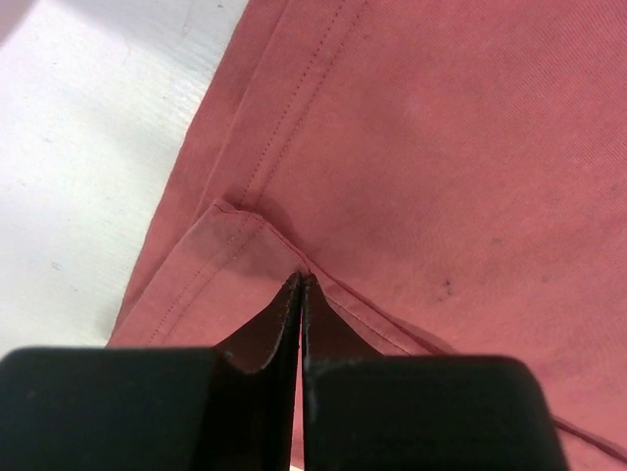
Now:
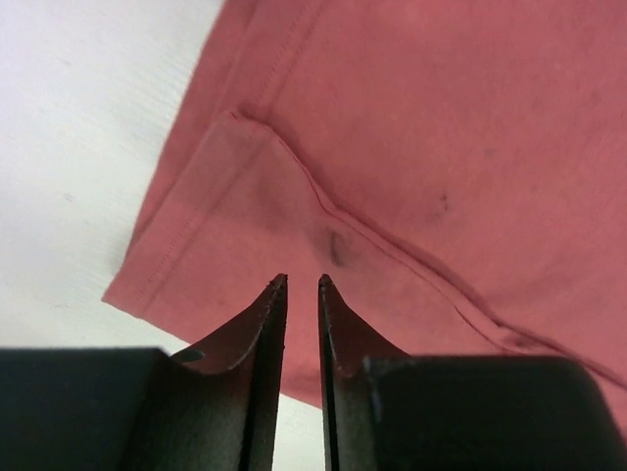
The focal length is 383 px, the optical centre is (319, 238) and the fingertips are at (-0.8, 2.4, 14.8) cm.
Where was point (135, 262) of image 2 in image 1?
[126, 333]
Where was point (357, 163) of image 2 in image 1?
[354, 247]
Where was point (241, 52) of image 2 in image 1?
[228, 137]
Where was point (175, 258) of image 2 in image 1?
[165, 333]
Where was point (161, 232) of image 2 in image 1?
[150, 307]
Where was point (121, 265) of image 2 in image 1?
[112, 330]
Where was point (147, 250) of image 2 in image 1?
[137, 323]
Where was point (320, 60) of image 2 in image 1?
[314, 146]
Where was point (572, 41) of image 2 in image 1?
[591, 136]
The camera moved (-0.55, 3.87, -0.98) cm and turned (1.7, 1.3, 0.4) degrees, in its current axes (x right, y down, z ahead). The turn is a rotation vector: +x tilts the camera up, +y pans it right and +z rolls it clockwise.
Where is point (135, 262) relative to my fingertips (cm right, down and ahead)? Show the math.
Same point in image 1: (126, 333)
Lens distortion: small
Corrected for the turn = (126, 333) rotated by (-1.7, -1.3, -0.4) degrees = (114, 348)
Disparity in y = 348 - 262 = 86 px
Pixels from centre = 348 - 238 = 110 px
Depth = (focal length × move down - pixels from centre × move ahead) / disparity = (383 × 3.87 - 110 × (-0.98)) / 86 = (1482.21 - (-107.8)) / 86 = 1590.01 / 86 = 18.5 cm
Right of the camera = (x - centre x) × depth / focal length = (135 - 319) × 18.5 / 383 = -8.9 cm
Down from the camera = (y - centre y) × depth / focal length = (262 - 238) × 18.5 / 383 = 1.2 cm
Offset = (right, down, depth) - fingertips = (-8.9, 1.2, 18.5) - (-0.8, 2.4, 14.8) = (-8.1, -1.2, 3.7) cm
If I closed now, would that point be between the fingertips? no
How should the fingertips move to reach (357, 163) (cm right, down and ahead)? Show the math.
Same point in image 1: (354, 247)
Lens distortion: small
Corrected for the turn = (354, 247) rotated by (-1.7, -1.3, -0.4) degrees = (345, 258)
Disparity in y = 258 - 163 = 95 px
Pixels from centre = 258 - 238 = 20 px
Depth = (focal length × move down - pixels from centre × move ahead) / disparity = (383 × 3.87 - 20 × (-0.98)) / 95 = (1482.21 - (-19.6)) / 95 = 1501.81 / 95 = 15.8 cm
Right of the camera = (x - centre x) × depth / focal length = (357 - 319) × 15.8 / 383 = 1.6 cm
Down from the camera = (y - centre y) × depth / focal length = (163 - 238) × 15.8 / 383 = -3.1 cm
Offset = (right, down, depth) - fingertips = (1.6, -3.1, 15.8) - (-0.8, 2.4, 14.8) = (2.4, -5.5, 1.0) cm
If I closed now, would that point be between the fingertips? no
